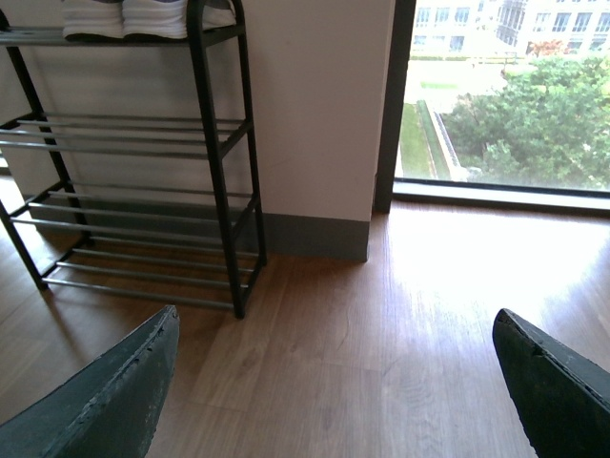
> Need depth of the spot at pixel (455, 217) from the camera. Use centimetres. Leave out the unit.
113.5
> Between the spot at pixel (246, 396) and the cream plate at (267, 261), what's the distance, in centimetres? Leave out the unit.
No cream plate in this image
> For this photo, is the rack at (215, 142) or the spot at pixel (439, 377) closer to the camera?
rack at (215, 142)
